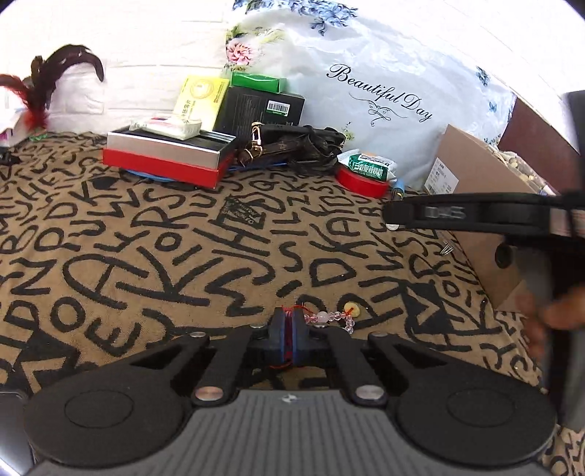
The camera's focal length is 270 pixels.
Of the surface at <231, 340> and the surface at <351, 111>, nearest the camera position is the surface at <231, 340>.
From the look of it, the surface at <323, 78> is 0.324 metres from the camera.
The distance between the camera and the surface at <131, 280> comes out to 0.160 metres.
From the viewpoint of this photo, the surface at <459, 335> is 0.181 metres away.
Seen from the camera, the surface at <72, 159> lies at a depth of 0.265 metres.
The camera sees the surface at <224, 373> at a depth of 0.068 metres.
